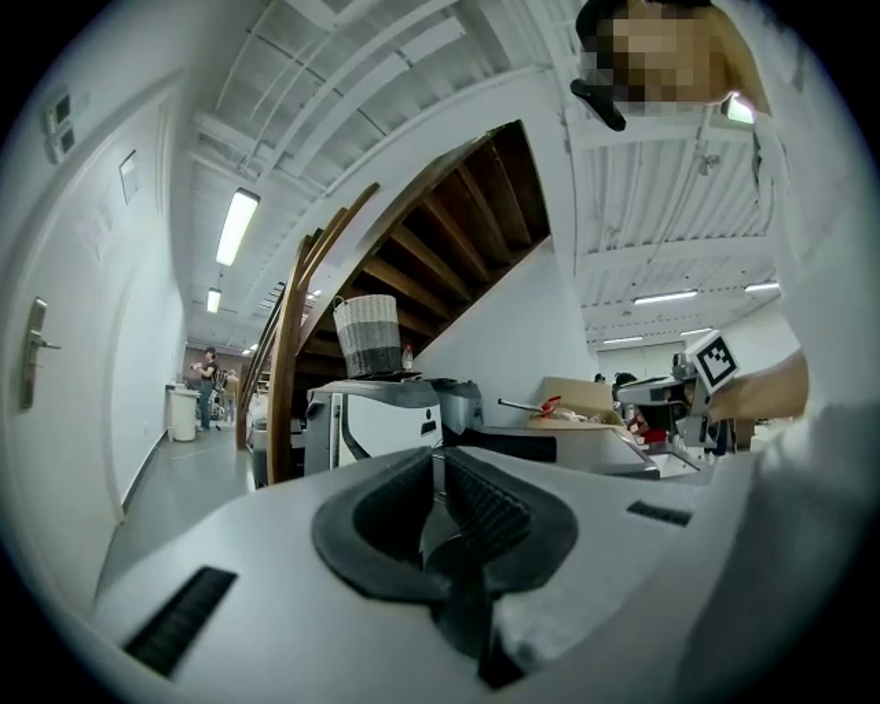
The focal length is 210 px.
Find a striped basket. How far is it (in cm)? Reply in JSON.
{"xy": [367, 336], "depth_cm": 104.9}
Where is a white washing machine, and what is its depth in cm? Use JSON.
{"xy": [367, 424], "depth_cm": 82.4}
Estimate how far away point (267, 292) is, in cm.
257.0
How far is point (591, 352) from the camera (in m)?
5.731
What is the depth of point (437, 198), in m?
1.173
